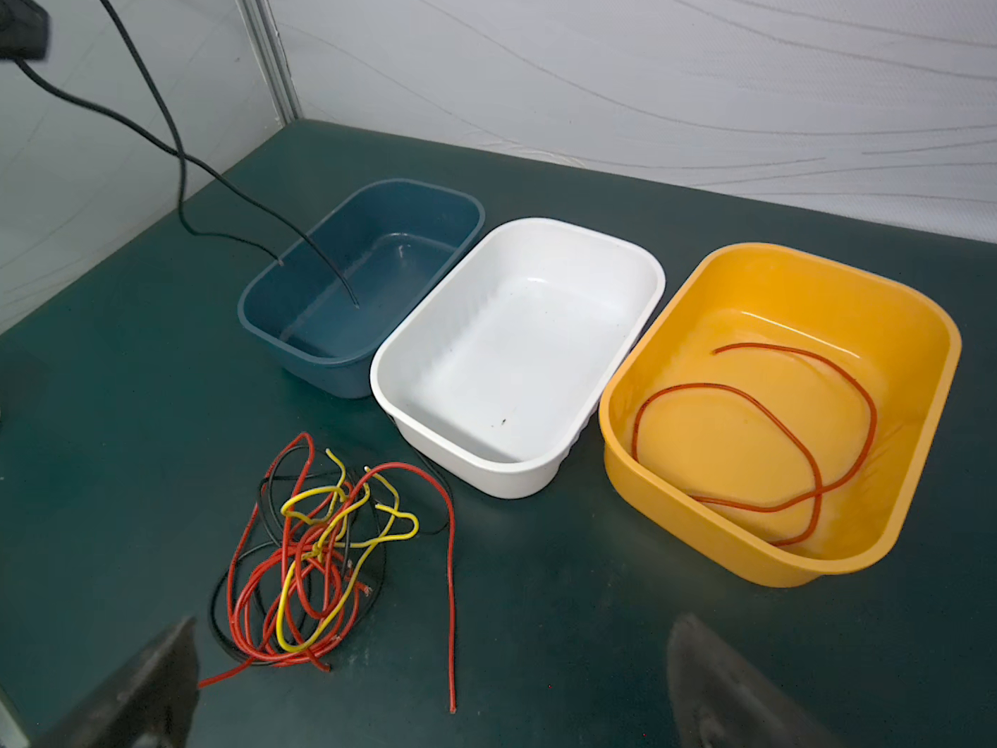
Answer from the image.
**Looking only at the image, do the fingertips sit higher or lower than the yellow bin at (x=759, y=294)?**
Lower

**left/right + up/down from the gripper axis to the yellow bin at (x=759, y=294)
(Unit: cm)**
Right: 28.4 centimetres and down: 3.9 centimetres

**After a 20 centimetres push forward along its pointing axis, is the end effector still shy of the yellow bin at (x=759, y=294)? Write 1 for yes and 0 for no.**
1

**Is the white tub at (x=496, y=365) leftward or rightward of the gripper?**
Right

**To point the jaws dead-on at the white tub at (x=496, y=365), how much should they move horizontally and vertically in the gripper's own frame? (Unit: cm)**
Right: 6.3 centimetres and down: 10.1 centimetres

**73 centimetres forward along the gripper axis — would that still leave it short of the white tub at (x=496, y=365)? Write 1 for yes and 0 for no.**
0

